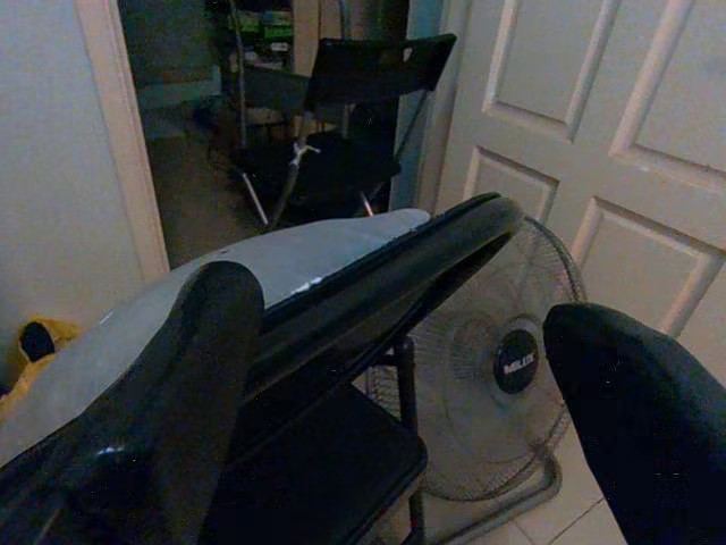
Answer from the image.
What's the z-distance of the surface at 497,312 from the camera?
Estimated at 64.3 cm.
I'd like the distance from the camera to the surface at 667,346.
Around 7.5 cm.
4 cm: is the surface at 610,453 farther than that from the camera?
Yes
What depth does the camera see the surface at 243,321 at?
9.1 cm or so.
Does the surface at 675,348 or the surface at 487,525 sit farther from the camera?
The surface at 487,525, it's more distant.
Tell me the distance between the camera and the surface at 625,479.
It's about 7.4 cm away.
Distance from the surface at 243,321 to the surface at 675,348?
Roughly 7.6 cm.
